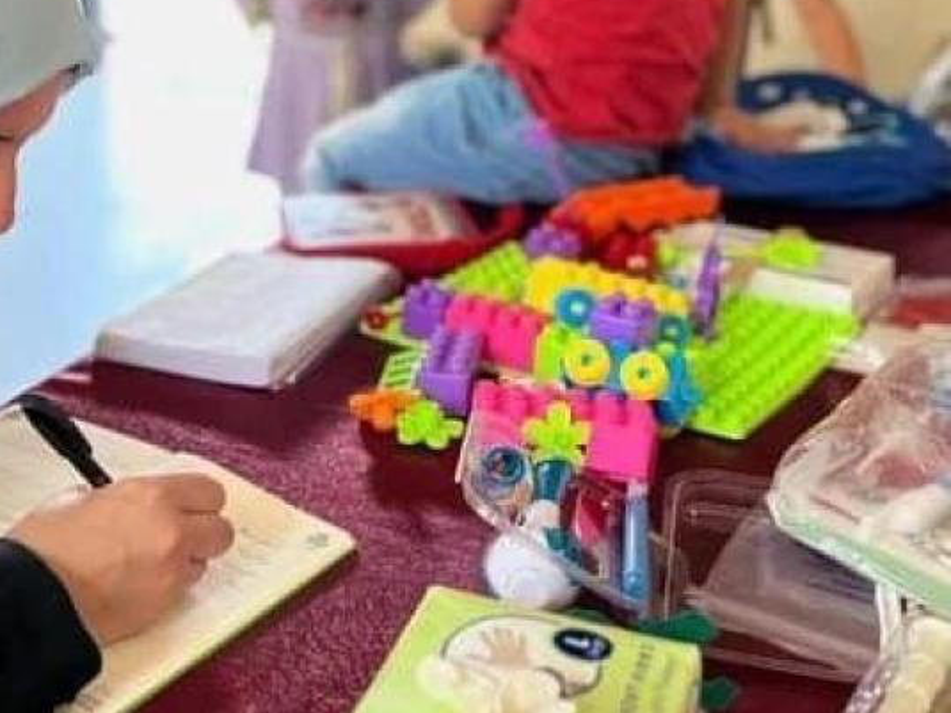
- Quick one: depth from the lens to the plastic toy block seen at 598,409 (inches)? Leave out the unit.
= 47.8
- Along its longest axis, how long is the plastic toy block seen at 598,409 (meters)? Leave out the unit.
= 0.095
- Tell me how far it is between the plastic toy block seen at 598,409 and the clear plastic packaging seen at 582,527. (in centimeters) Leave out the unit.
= 11.9
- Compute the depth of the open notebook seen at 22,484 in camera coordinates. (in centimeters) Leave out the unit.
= 115.2
